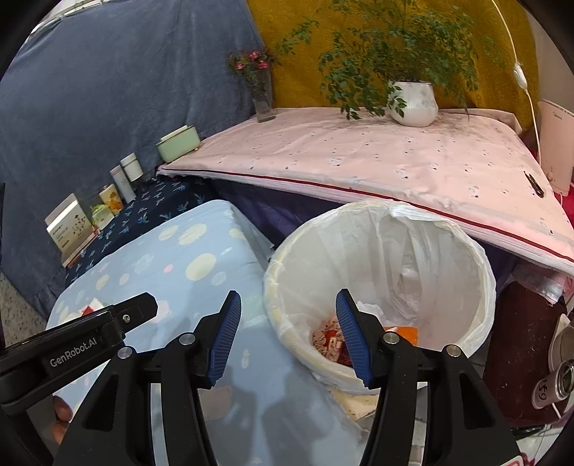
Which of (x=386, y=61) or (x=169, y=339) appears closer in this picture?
(x=169, y=339)

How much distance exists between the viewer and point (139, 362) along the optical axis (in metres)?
0.06

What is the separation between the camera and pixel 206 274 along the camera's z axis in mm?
298

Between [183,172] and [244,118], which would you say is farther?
[244,118]

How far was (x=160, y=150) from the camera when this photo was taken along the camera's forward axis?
78.4cm

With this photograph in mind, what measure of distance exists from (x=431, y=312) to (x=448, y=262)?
10.1cm

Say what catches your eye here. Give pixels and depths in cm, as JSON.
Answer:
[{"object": "white potted plant", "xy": [413, 102], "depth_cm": 44.6}, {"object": "pink-covered table", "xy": [377, 161], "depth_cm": 35.9}, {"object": "plastic liner", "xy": [380, 272], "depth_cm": 36.2}]

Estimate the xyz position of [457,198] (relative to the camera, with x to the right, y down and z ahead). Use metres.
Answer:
(0.230, -0.058, 0.235)

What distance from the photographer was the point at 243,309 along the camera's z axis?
0.24 metres

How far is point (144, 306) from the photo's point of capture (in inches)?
4.83

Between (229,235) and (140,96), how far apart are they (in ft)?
3.12

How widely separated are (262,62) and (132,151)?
2.439ft

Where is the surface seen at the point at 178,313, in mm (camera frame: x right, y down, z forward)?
(-144, 95, 256)

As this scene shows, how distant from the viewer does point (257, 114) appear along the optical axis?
3.299ft

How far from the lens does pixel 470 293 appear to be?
7.21 inches

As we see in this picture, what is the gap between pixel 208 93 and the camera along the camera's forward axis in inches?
36.19

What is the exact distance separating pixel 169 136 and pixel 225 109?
1.346ft

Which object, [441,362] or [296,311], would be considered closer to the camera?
[441,362]
